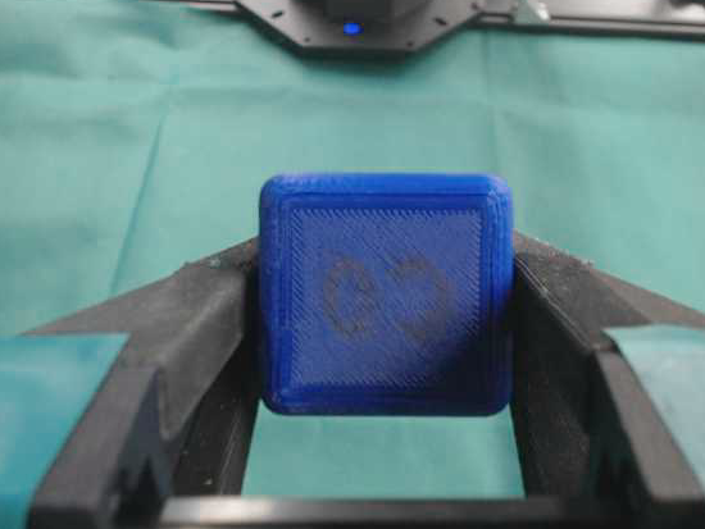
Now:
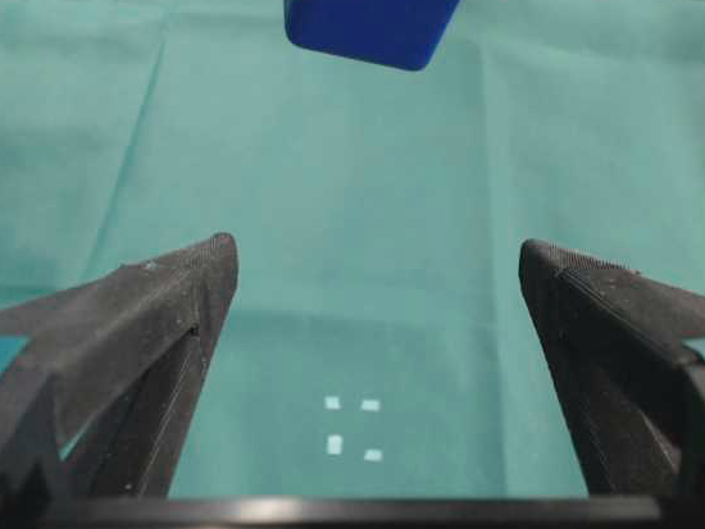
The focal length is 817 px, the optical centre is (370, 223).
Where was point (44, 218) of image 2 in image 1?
[38, 318]
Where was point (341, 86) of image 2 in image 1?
[347, 159]
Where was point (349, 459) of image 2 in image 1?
out of view
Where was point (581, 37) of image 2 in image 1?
[596, 94]
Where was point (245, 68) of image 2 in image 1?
[247, 145]
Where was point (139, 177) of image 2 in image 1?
[137, 268]
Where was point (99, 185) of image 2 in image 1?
[96, 278]
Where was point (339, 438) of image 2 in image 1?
out of view
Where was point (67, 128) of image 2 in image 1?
[62, 218]
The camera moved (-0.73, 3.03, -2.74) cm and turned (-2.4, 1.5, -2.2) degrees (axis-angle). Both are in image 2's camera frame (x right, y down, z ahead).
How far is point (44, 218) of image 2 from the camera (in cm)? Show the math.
Match in image 1: (38, 318)
Lens distortion: small
With the camera's turn undone = (38, 318) rotated by (2.4, -1.5, 2.2) degrees = (11, 271)
Shift in y = 271 - 218 = 53 px
Pixels from centre = 271 - 223 = 48 px
Depth = (focal length * move down - pixels from centre * move ahead) / shift = (817 * 3.03 - 48 * (-2.74)) / 53 = (2475.51 - (-131.52)) / 53 = 2607.03 / 53 = 49.2 cm
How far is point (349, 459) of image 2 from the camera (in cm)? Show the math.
Match in image 1: out of view, so can't triangulate
Depth ~ 41.3 cm
